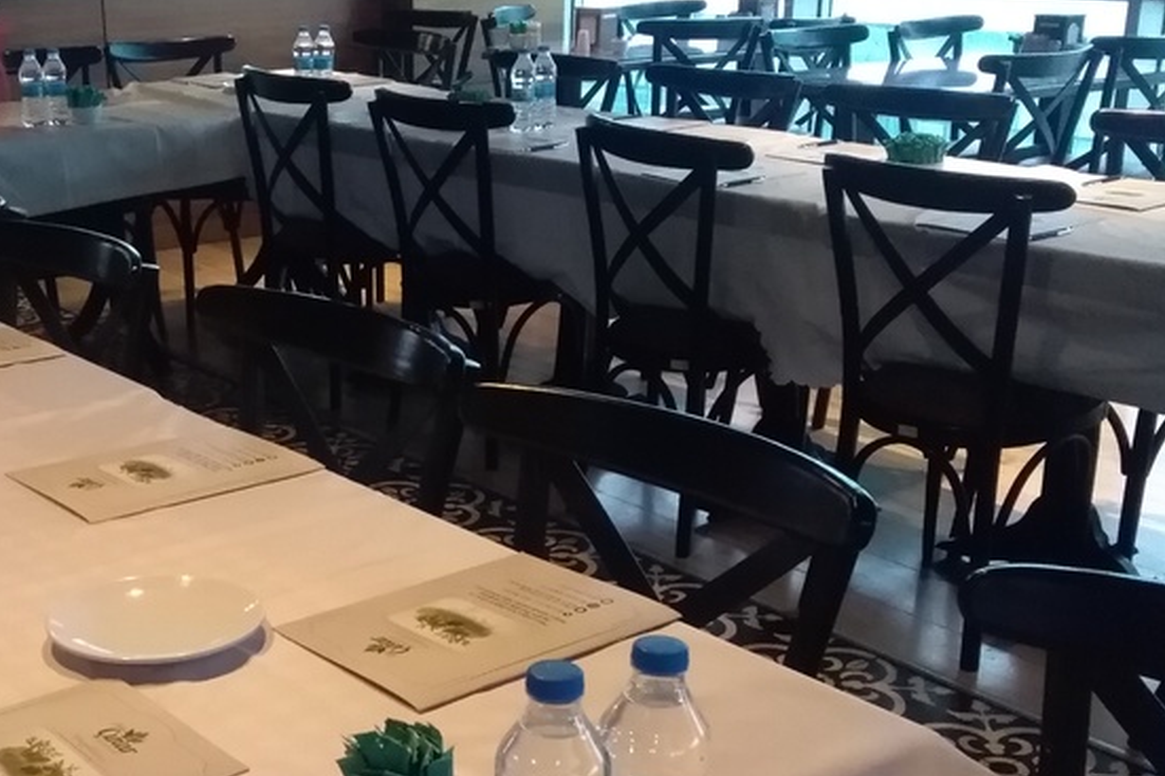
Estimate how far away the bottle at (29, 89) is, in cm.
477.1
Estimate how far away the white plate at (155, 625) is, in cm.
143.4
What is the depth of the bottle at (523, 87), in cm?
453.7
